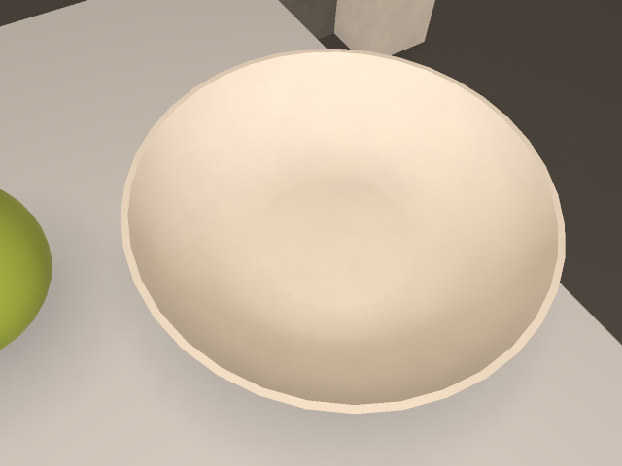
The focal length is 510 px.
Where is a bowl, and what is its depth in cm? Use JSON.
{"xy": [343, 230], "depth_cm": 26.8}
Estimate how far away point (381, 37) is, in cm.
161.8
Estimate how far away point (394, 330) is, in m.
0.236
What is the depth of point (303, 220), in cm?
27.0
